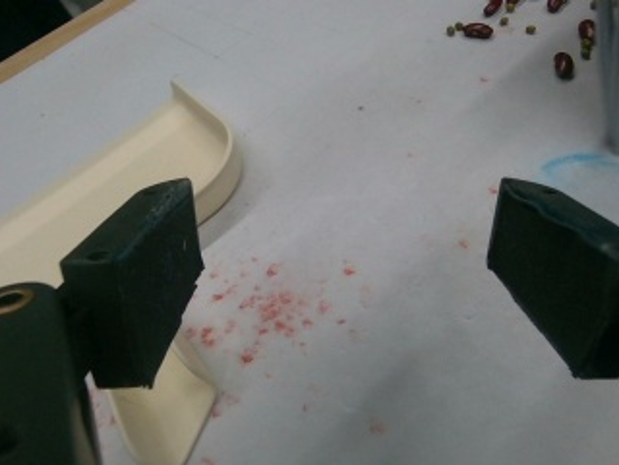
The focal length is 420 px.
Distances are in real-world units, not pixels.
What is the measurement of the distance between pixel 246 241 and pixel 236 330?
0.137ft

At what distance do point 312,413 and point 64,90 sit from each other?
296 mm

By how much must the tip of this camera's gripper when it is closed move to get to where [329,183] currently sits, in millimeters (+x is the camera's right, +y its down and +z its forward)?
(1, -18, 88)

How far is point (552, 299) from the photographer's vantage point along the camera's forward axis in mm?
86

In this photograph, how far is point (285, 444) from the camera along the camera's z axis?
0.447 ft

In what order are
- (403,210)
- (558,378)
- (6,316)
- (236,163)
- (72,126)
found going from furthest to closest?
1. (72,126)
2. (236,163)
3. (403,210)
4. (558,378)
5. (6,316)

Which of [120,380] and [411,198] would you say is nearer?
[120,380]

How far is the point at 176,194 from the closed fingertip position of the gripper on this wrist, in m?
0.040

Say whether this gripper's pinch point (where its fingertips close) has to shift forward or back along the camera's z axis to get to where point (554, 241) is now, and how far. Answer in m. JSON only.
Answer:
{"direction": "back", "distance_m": 0.023}

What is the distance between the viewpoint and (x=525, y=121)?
187 millimetres

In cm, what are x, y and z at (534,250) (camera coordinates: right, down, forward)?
(5.0, 0.4, 9.0)

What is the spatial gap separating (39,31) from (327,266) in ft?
5.613

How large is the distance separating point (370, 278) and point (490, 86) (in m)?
0.120

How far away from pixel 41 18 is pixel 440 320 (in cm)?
173.7

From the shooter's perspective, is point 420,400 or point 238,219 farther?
point 238,219

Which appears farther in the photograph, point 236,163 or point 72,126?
point 72,126

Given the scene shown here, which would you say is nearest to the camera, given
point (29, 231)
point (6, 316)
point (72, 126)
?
point (6, 316)

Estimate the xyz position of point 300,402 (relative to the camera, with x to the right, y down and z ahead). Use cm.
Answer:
(-0.3, 5.8, 14.3)

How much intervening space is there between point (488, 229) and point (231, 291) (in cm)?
10.6

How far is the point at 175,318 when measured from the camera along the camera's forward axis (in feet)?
0.309

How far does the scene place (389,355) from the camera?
14.4 centimetres

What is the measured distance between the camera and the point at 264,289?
172 mm

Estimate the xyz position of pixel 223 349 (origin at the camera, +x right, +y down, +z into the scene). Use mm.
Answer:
(-33, 45, 161)

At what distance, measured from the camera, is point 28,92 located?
0.321 m

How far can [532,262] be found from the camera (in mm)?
92

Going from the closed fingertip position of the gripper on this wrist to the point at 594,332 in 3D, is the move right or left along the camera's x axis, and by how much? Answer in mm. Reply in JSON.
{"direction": "right", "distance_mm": 45}

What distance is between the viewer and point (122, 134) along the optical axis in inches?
10.18
